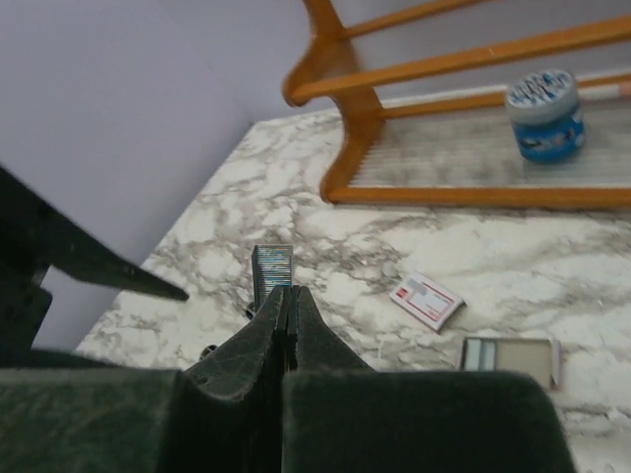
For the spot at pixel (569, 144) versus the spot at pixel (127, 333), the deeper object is the spot at pixel (127, 333).
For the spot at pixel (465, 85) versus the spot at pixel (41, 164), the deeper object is the spot at pixel (41, 164).
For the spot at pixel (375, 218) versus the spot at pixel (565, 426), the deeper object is the spot at pixel (375, 218).
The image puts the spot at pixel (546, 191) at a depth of 431 mm.
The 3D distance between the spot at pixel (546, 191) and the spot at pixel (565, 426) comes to 218 mm.
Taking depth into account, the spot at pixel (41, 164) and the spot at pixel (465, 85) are 666 mm apart.
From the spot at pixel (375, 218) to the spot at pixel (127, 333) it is 424 mm.
